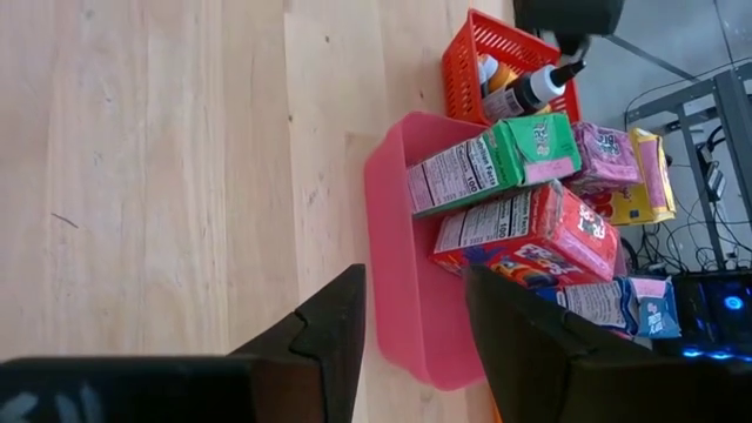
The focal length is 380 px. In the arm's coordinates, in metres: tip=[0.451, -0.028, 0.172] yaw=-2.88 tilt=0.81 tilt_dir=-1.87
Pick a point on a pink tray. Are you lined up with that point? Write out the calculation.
Pink tray: at (398, 259)
Where the gripper would land if it went straight down: (269, 308)
Error right in the image: about 0.073 m
Error up in the image: about 0.032 m
Image right, in the arm's axes = (cos(yaw), sin(yaw)) = (cos(-2.88), sin(-2.88)) = (-0.966, -0.259)
Image up, in the arm's axes = (-sin(yaw), cos(yaw)) = (0.259, -0.966)
Move = error right * image right + error up * image up = 0.073 * (-0.966, -0.259) + 0.032 * (0.259, -0.966) = (-0.062, -0.050) m
New position = tip + move = (0.451, -0.028) + (-0.062, -0.050) = (0.389, -0.078) m
Length of the move = sqrt((-0.062)^2 + (-0.050)^2) = 0.080 m
Lined up (within 0.02 m)? 0.080 >= 0.02, so no
